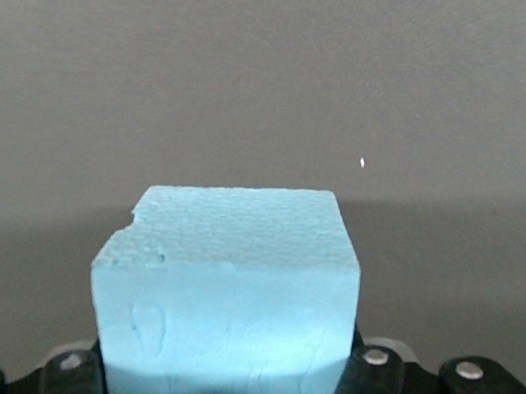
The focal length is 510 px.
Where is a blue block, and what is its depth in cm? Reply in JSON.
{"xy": [227, 289], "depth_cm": 10.8}
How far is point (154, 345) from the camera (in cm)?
11.1
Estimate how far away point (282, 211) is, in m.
0.140
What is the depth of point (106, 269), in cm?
10.6
